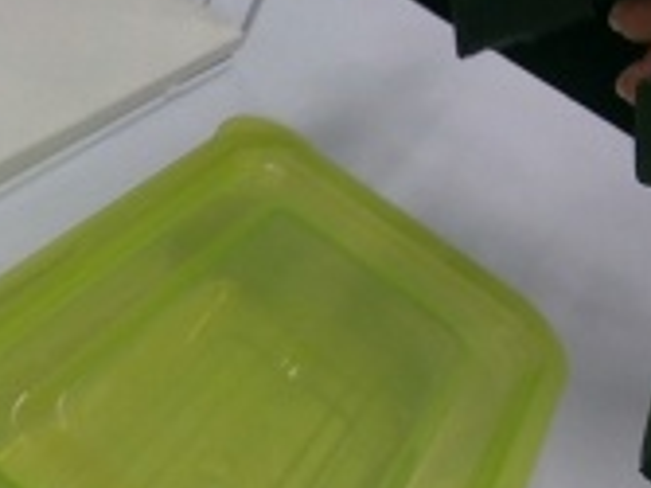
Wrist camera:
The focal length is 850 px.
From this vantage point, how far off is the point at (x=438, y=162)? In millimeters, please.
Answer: around 386 mm
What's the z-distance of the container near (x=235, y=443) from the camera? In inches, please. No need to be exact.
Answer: around 9 in
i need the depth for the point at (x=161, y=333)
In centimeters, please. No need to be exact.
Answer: around 24 cm
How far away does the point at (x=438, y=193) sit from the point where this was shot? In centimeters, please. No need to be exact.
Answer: around 37 cm
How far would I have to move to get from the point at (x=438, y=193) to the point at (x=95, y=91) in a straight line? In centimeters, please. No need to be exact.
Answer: around 15 cm
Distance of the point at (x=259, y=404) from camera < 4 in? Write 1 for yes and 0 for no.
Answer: 0
